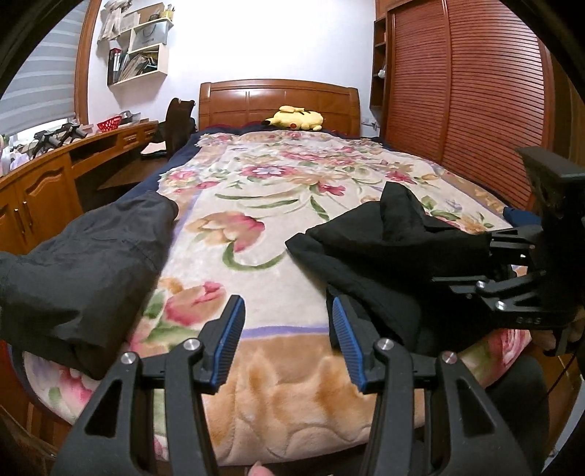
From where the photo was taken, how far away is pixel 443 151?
1.071 metres

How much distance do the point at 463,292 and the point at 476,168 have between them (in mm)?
1197

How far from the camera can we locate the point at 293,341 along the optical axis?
204mm

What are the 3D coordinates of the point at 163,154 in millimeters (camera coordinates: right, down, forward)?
(-881, -613, 1296)

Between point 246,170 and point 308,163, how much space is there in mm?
284

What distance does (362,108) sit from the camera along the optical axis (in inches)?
75.73

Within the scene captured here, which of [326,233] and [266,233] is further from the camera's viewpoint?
[266,233]

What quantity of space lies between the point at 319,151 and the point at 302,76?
1.080m

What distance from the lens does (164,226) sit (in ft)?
1.107

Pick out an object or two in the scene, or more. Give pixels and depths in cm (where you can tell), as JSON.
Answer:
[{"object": "wooden headboard", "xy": [278, 101], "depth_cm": 170.2}, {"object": "slatted wardrobe", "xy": [468, 103]}, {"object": "yellow plush toy", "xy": [296, 119], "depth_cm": 160.8}]

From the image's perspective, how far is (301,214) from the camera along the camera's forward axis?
501 millimetres

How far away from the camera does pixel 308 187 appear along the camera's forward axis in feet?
2.147

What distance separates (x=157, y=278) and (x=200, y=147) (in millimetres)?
1223

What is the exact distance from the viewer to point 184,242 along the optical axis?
37.9cm

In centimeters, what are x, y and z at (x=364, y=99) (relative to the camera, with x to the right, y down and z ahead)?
(75.4, -146.4, 187.3)

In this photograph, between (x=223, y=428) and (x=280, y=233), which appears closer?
(x=223, y=428)

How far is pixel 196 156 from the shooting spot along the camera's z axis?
1.054m

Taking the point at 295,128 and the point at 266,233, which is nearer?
the point at 266,233
